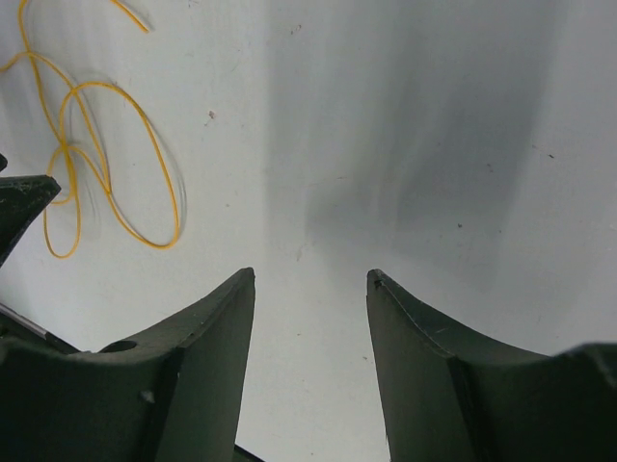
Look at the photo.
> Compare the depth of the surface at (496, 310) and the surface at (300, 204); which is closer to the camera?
The surface at (496, 310).
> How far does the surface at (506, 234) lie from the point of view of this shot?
5.4 in.
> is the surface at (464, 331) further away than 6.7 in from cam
No.
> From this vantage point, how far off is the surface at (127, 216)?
9.9 in.
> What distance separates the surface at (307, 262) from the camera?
7.5 in.
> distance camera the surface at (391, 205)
6.2 in.
